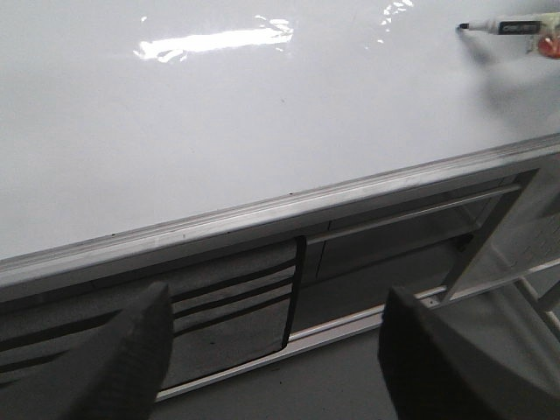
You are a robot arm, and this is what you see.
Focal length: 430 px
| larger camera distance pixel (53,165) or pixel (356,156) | pixel (356,156) |
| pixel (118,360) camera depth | 0.077 m |
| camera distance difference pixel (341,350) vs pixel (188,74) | 0.787 m |
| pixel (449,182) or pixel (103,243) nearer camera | pixel (103,243) |
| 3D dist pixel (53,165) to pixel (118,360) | 0.242 m |
